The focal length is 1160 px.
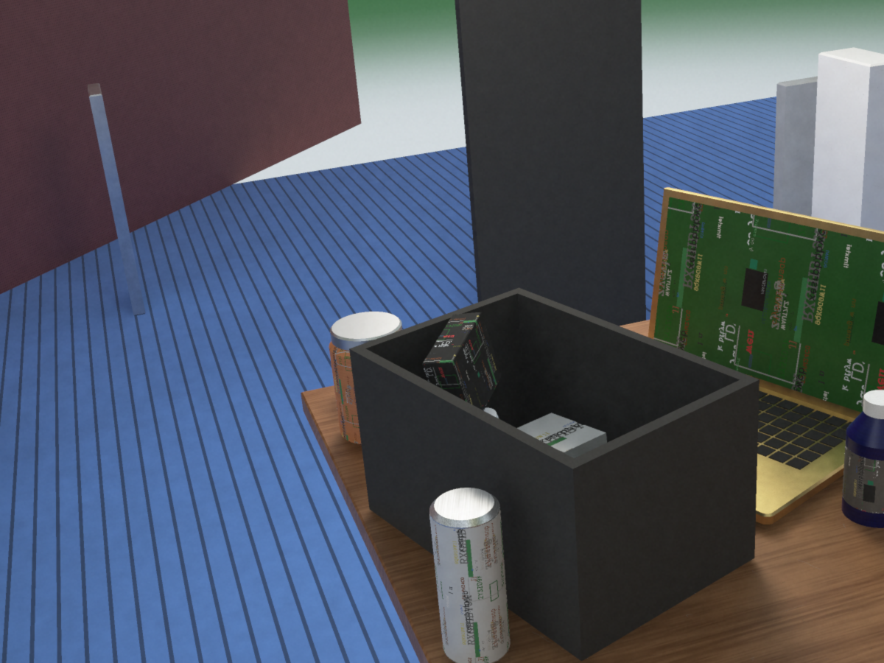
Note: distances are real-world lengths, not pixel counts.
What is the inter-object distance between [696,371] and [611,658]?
0.803 feet

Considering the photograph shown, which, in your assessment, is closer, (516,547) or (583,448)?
(516,547)

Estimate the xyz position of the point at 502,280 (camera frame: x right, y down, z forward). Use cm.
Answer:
(17.4, -14.9, 338.3)

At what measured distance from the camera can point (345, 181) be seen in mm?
5457

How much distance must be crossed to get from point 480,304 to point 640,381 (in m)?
0.18

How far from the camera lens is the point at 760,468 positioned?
110.7cm

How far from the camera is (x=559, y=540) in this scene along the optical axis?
2.850 feet

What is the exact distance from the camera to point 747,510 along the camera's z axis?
97.1 centimetres

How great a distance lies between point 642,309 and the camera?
11.689 ft

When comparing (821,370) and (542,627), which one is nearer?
(542,627)

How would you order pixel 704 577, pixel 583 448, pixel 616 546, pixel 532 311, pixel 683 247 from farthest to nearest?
1. pixel 683 247
2. pixel 532 311
3. pixel 583 448
4. pixel 704 577
5. pixel 616 546

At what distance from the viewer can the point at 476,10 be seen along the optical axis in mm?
3076

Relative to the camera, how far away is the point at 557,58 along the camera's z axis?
319.1cm

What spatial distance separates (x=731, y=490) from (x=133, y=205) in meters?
4.39

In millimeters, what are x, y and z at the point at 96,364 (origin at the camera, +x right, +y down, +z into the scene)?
(-1105, 105, 3721)

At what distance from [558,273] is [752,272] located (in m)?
2.19

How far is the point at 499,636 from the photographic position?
35.21 inches
